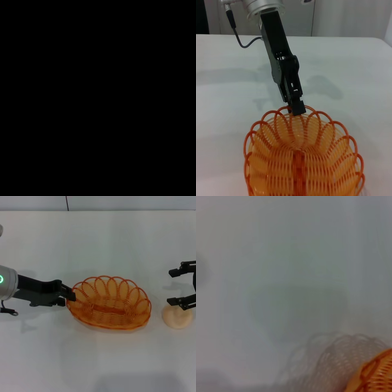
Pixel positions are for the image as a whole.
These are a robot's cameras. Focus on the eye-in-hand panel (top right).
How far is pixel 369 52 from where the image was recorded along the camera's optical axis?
72.9 centimetres

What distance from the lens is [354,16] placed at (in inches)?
39.88

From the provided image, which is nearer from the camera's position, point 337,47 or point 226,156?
point 226,156

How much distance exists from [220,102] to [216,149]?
11.7cm

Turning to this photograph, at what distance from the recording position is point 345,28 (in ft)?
3.627

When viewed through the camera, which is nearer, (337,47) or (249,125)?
(249,125)

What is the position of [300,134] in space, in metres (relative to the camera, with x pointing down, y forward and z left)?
(0.051, 0.362, -0.009)

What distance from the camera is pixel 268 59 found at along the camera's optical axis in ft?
2.068

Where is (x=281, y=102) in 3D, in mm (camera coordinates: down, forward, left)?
(8, 484, 23)

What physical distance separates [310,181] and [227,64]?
374 millimetres

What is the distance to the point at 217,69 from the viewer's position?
22.22 inches

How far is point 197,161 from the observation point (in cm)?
35.0

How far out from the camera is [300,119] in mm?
365

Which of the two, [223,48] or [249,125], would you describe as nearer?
[249,125]

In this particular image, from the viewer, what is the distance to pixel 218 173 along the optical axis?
33.6 cm

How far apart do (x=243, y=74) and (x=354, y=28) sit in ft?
2.029

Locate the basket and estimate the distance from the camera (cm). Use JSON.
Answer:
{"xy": [303, 162], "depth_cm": 32.6}

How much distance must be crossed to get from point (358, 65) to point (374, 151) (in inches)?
11.99
